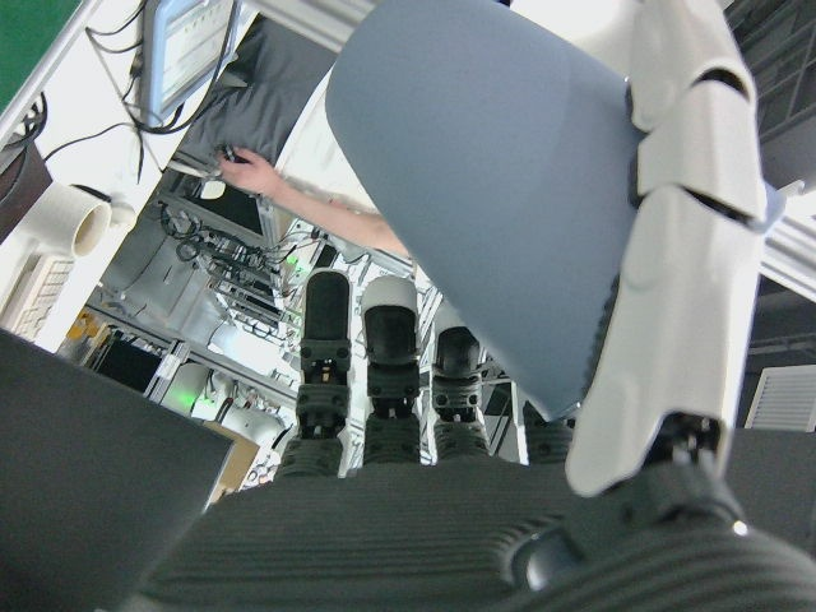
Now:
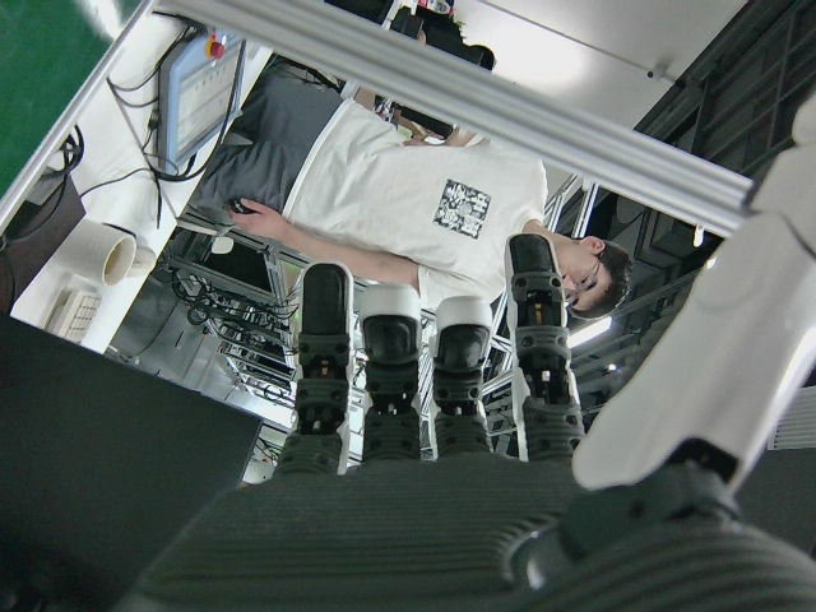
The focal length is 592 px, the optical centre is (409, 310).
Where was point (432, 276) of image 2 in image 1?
hidden
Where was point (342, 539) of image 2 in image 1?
on the gripper
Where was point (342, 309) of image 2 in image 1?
moved
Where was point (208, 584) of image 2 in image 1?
on the gripper
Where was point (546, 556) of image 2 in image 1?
on the gripper
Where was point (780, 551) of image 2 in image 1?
on the gripper
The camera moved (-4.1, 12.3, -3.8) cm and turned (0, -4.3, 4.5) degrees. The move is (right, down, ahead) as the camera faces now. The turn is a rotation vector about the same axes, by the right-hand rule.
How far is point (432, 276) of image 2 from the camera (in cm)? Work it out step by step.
Match in image 1: hidden, so can't triangulate
Depth by eye ~ 145.5 cm
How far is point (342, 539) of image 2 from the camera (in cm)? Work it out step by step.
Match in image 1: it moves with the camera, so can't triangulate
Depth by eye ~ 11.4 cm
